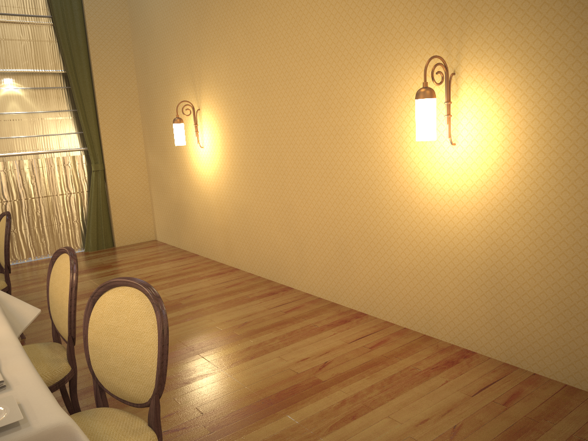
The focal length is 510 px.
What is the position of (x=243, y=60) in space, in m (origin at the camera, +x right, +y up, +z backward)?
(-0.47, 1.47, -4.69)

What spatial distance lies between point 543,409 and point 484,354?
0.62 m

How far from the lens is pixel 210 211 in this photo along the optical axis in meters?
5.70

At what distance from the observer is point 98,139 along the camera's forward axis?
21.6ft

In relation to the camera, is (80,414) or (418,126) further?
(418,126)

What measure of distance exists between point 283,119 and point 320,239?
1076 mm

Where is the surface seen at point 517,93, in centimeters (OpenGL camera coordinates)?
(118, 67, -268)

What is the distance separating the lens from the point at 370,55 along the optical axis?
3.45m

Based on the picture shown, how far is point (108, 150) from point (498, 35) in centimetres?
529

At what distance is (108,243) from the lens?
684 cm

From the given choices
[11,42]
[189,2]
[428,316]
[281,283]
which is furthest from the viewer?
[11,42]

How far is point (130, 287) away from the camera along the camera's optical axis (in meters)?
1.83

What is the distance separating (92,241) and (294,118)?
378cm

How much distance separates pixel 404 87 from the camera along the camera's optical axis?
10.7 feet

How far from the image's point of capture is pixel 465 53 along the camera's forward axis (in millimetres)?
2884

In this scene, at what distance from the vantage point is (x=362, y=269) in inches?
152

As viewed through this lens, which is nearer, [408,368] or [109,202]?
[408,368]

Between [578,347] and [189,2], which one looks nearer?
[578,347]

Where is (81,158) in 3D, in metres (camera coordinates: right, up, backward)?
(-2.78, 0.81, -6.65)

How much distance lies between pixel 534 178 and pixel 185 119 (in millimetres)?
4120

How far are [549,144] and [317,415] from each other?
5.95 feet

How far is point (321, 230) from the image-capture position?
13.7ft

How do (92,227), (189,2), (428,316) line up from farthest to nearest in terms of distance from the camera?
(92,227) → (189,2) → (428,316)
